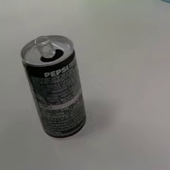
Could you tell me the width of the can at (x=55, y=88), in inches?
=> 2.0 inches
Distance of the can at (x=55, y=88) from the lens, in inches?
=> 10.3 inches
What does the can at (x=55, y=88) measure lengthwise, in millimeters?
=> 114 millimeters
